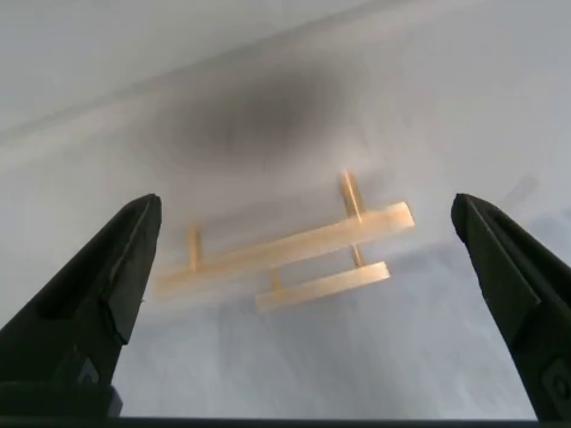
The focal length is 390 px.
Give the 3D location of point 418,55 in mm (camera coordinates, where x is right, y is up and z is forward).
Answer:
(66, 79, 193)

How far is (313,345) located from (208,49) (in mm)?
607

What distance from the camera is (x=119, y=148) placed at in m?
0.19

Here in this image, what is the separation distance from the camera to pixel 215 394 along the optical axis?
691 millimetres

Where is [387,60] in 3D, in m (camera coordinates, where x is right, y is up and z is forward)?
(0.050, 0.075, 0.190)

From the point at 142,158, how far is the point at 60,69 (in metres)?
0.07

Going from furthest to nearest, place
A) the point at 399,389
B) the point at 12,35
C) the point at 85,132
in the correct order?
1. the point at 399,389
2. the point at 85,132
3. the point at 12,35

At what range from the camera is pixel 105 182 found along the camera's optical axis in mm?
217

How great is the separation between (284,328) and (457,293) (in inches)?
11.78

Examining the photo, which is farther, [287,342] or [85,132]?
[287,342]

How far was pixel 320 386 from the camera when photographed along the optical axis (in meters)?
0.66

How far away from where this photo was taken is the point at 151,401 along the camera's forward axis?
711mm

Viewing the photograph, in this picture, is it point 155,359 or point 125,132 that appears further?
point 155,359

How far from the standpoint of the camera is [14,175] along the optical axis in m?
0.19

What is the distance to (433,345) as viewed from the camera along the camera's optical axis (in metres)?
0.64

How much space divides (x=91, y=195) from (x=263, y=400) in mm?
565

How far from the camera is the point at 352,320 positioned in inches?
26.48
